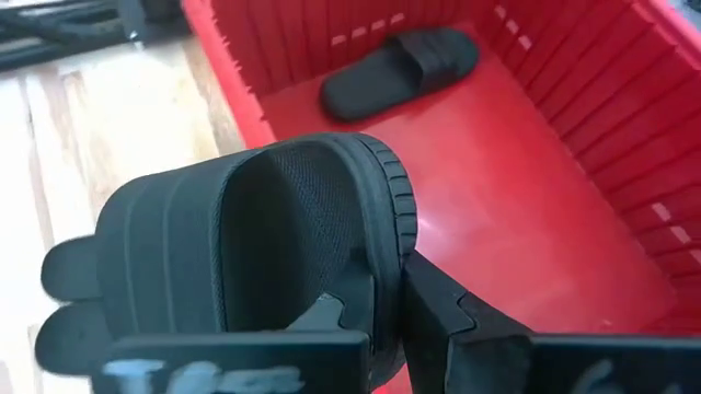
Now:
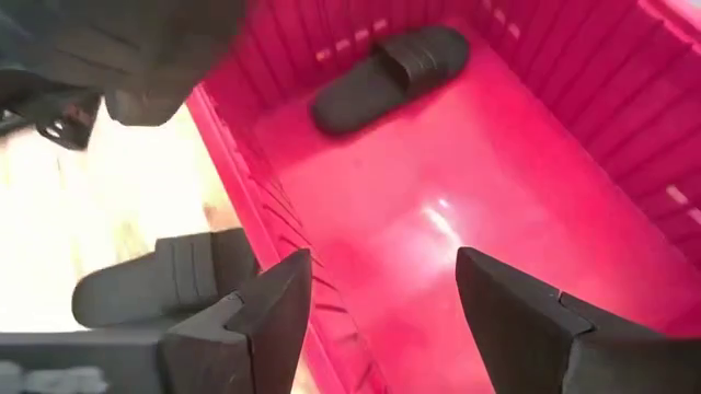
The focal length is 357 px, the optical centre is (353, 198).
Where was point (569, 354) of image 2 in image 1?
on the gripper
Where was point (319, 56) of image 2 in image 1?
[334, 41]
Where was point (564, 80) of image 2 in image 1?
[567, 94]
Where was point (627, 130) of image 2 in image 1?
[622, 147]
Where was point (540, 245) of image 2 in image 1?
[532, 249]
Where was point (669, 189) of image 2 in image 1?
[655, 206]
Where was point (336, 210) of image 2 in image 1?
hidden
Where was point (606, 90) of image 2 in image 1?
[608, 107]
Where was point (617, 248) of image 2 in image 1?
[600, 257]
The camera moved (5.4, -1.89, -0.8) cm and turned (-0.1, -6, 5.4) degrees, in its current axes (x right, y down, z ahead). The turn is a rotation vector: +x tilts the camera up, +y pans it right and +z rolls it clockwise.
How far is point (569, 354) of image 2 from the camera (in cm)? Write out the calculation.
Match in image 1: it moves with the camera, so can't triangulate
Estimated depth ~ 5.9 cm
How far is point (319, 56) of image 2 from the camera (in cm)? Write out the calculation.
Match in image 1: (334, 41)
Lens distortion: small
Corrected for the turn = (334, 41) rotated by (0.1, 6, -5.4) degrees = (357, 41)
Shift in x = 357 - 319 = 38 px
Pixels from centre = 357 - 353 = 4 px
Depth = (focal length * move right - pixels from centre * move ahead) / shift = (357 * 5.4 - 4 * (-0.8)) / 38 = (1927.8 - (-3.2)) / 38 = 1931 / 38 = 50.8 cm
